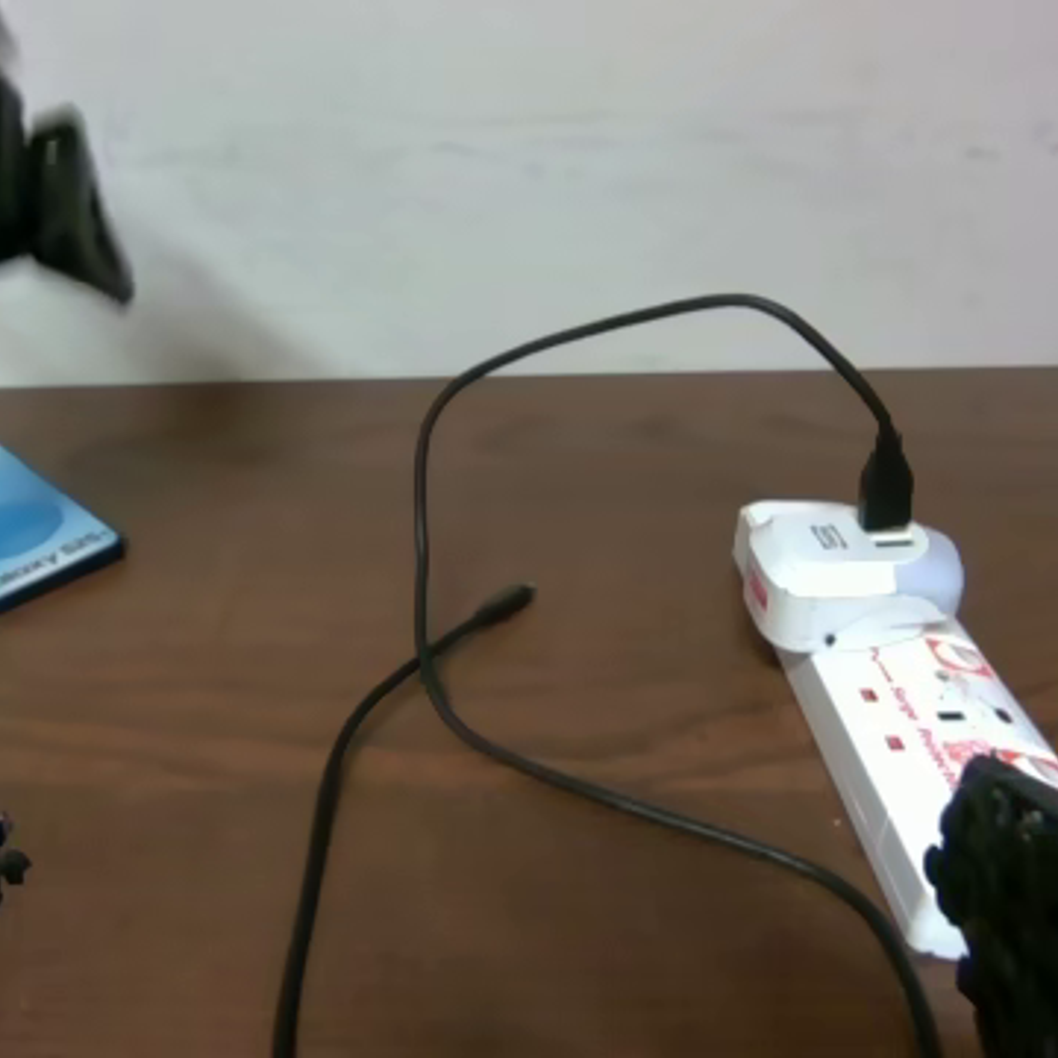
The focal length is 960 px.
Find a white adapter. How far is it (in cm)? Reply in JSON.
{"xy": [850, 592], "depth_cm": 32.6}
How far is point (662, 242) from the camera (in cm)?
56.4
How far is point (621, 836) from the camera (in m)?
0.300
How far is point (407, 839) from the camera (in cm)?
30.3
